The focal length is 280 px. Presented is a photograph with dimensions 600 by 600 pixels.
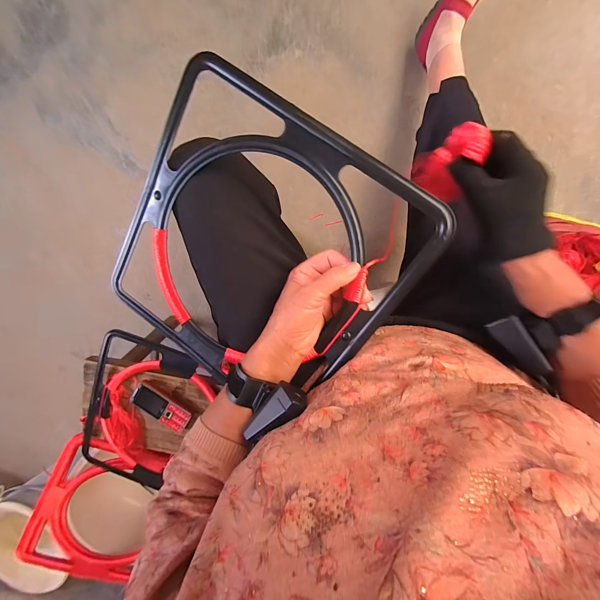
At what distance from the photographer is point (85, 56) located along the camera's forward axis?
818 mm

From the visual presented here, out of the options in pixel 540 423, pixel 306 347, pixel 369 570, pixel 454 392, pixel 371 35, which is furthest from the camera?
pixel 371 35

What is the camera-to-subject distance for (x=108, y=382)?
624 millimetres

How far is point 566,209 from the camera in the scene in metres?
0.731

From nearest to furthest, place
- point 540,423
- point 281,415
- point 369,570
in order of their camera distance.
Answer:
point 369,570, point 540,423, point 281,415

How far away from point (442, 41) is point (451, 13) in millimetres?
47

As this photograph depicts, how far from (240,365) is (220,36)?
3.018 ft

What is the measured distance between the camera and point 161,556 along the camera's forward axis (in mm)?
259

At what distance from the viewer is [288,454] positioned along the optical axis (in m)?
0.225

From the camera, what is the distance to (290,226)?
845 millimetres

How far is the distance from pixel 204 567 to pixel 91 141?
43.86 inches

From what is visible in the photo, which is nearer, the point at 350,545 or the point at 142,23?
the point at 350,545

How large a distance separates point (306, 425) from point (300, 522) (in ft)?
0.230

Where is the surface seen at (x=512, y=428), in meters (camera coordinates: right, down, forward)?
(0.142, 0.086, 0.190)

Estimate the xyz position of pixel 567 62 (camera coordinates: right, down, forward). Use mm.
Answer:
(649, -577, 689)

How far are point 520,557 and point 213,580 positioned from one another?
185 mm

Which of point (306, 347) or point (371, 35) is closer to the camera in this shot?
point (306, 347)

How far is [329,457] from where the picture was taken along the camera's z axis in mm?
213

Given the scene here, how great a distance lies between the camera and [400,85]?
733 mm

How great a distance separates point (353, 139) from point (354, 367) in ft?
2.338

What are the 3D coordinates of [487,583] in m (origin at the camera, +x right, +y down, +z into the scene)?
(0.092, 0.139, 0.139)

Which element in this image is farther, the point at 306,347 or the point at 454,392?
the point at 306,347

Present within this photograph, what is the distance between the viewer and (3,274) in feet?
3.314
